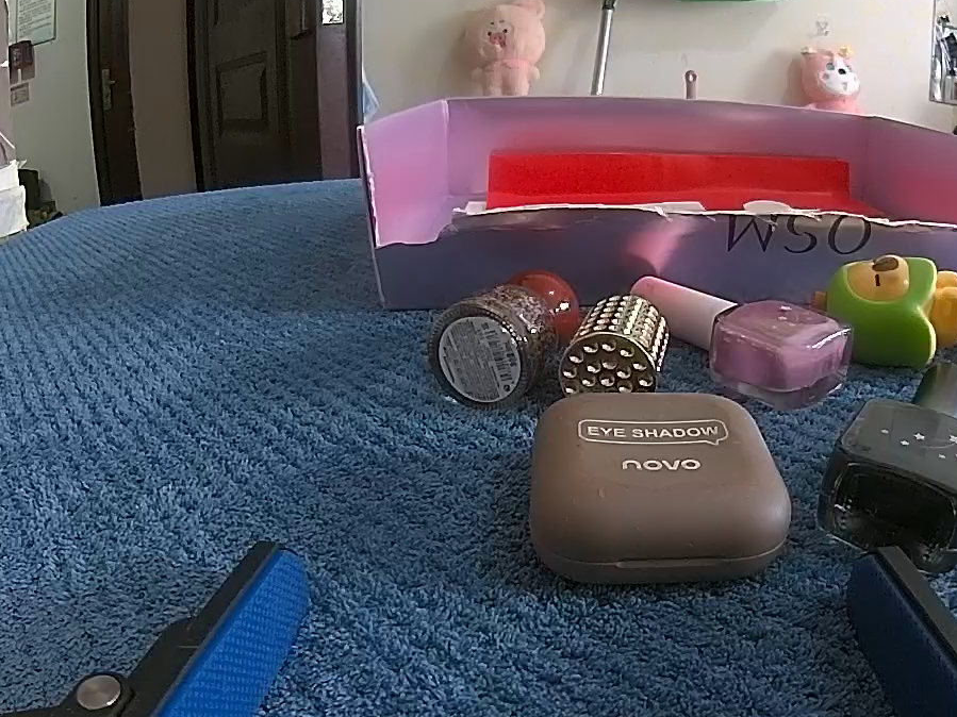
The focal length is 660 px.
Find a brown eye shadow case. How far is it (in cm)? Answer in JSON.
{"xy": [657, 501], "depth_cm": 11.2}
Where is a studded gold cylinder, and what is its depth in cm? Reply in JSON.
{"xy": [613, 348], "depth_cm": 16.3}
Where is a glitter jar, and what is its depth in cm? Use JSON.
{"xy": [490, 348], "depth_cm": 17.0}
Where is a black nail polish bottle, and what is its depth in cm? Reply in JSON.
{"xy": [910, 486], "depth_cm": 11.2}
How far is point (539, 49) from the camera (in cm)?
129.3
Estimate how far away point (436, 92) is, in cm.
136.8
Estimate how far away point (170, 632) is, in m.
0.076
